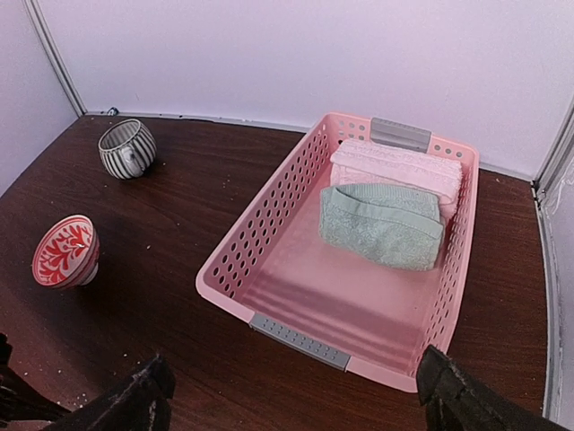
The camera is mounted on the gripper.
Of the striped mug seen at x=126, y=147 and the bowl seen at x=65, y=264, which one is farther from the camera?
the striped mug

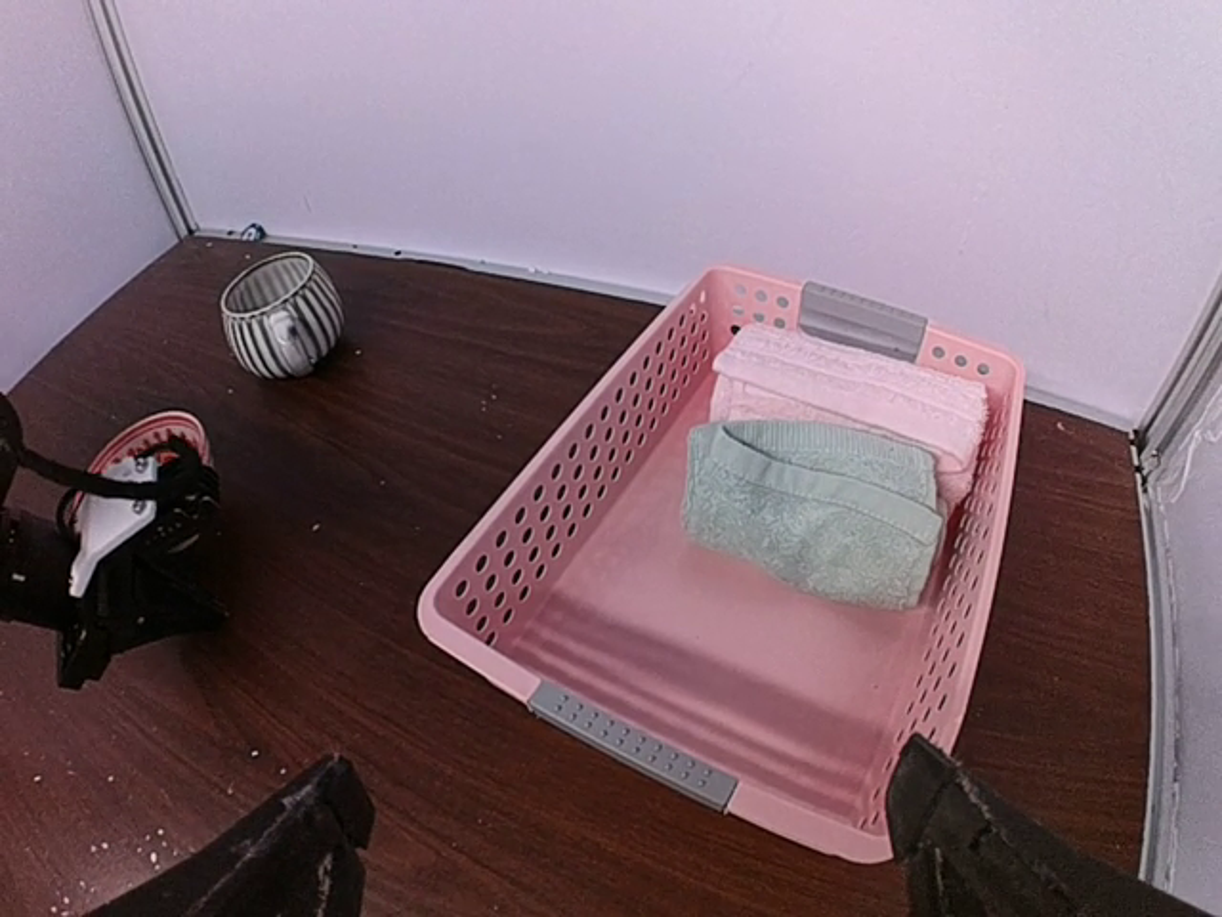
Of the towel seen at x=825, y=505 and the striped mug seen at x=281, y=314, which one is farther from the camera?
the striped mug

